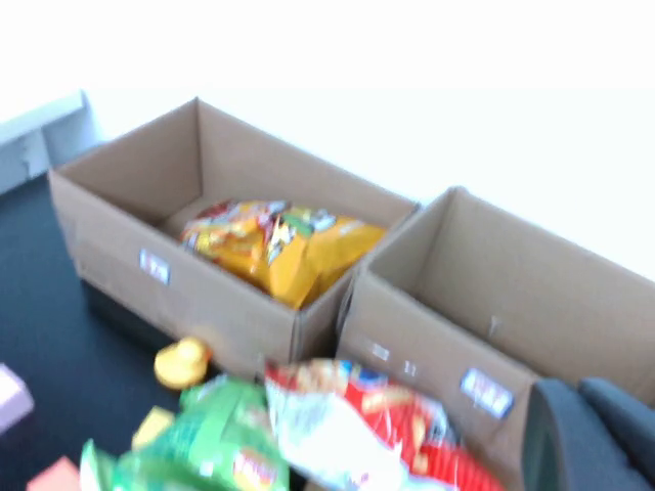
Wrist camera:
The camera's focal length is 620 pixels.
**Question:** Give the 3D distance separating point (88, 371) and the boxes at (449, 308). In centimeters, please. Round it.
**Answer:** 38

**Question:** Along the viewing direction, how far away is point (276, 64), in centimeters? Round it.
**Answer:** 66

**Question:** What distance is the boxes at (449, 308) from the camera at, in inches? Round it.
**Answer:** 27

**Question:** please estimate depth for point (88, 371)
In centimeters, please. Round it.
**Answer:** 62

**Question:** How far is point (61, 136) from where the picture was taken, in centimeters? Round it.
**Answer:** 98

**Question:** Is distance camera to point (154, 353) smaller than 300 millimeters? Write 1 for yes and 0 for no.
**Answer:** 0

